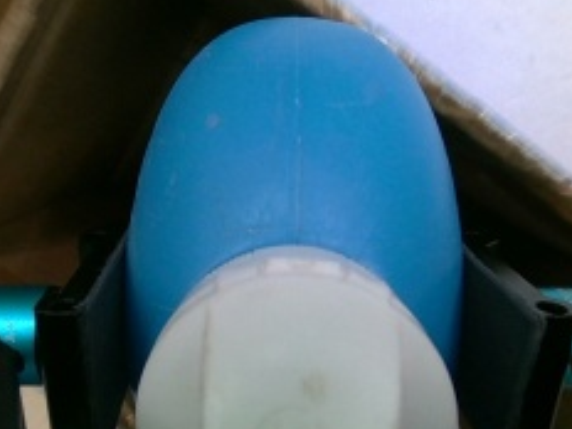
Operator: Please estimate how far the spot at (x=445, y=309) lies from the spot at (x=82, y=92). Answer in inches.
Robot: 4.7 in
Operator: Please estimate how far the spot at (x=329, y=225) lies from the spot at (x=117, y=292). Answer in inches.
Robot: 1.5 in
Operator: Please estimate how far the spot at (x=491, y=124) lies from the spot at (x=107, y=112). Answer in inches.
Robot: 5.4 in
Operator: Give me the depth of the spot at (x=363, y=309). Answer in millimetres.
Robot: 61 mm
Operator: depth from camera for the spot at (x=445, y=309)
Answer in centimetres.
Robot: 8.6 cm
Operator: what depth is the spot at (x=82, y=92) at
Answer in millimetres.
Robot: 154 mm
